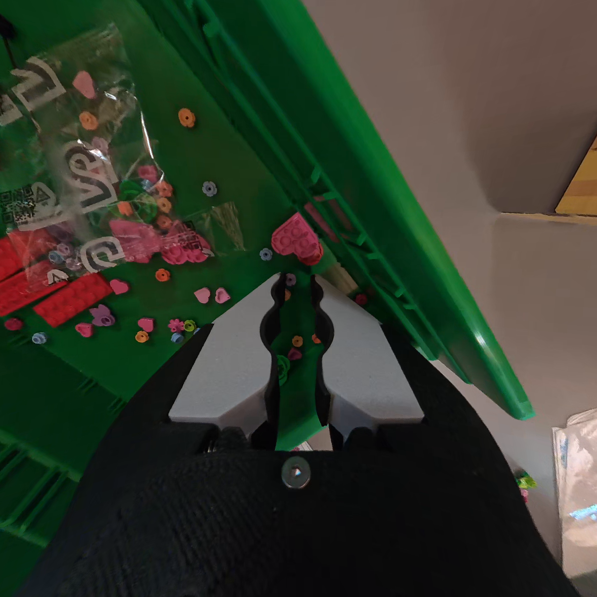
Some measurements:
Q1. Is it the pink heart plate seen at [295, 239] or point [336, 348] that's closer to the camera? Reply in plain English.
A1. For the pink heart plate seen at [295, 239] versus point [336, 348], closer to the camera is point [336, 348].

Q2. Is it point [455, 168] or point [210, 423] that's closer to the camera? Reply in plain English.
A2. For point [455, 168] versus point [210, 423], closer to the camera is point [210, 423].

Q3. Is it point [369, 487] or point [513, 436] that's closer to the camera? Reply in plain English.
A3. For point [369, 487] versus point [513, 436], closer to the camera is point [369, 487].

